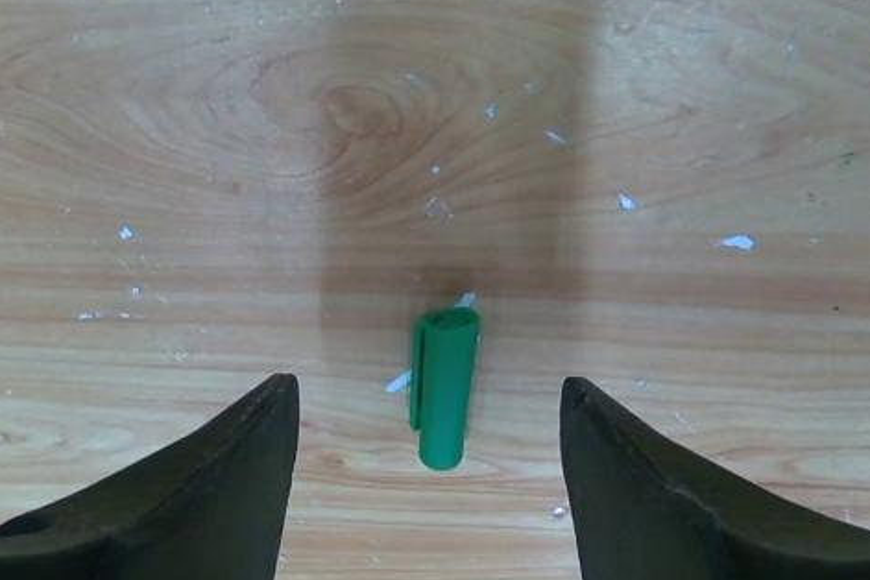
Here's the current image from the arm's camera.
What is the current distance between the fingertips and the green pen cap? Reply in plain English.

Distance from the fingertips to the green pen cap: 1.7cm.

